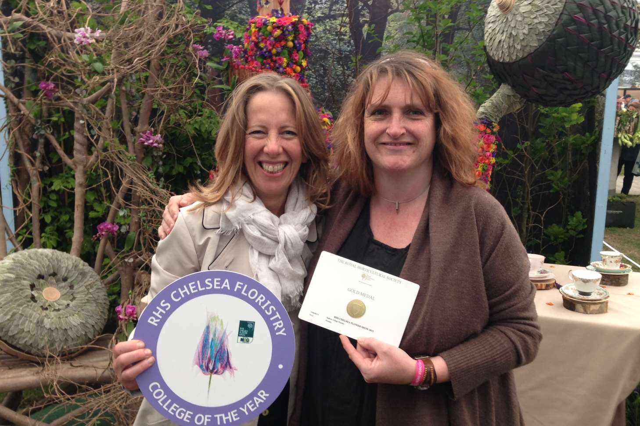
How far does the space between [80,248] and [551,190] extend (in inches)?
151

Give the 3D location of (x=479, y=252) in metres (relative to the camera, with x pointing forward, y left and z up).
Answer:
(1.41, -0.47, -0.12)

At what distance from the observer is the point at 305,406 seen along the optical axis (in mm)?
1596

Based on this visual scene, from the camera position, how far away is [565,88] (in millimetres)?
2268

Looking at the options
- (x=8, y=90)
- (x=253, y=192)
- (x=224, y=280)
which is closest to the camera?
(x=224, y=280)

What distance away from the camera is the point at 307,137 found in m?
1.61

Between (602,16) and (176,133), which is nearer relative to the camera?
(602,16)

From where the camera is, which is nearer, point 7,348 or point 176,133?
point 7,348

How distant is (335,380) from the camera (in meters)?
1.50

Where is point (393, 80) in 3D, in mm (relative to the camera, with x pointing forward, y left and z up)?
(1479, -228, 409)

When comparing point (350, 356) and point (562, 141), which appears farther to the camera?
point (562, 141)

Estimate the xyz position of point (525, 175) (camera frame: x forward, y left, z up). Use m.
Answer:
(4.03, -1.72, 0.32)

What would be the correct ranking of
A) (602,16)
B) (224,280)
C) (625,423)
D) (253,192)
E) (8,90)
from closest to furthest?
(224,280) < (253,192) < (602,16) < (625,423) < (8,90)

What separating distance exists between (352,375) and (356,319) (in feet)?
0.84

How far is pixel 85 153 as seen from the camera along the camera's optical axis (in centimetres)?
351

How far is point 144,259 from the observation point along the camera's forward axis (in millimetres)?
3404

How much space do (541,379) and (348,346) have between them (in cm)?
156

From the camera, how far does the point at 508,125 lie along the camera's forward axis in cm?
402

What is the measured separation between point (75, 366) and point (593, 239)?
3.93 metres

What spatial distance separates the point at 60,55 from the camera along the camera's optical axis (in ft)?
11.5

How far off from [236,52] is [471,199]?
7.61 ft

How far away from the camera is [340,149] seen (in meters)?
1.74

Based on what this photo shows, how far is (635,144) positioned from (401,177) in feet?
26.2
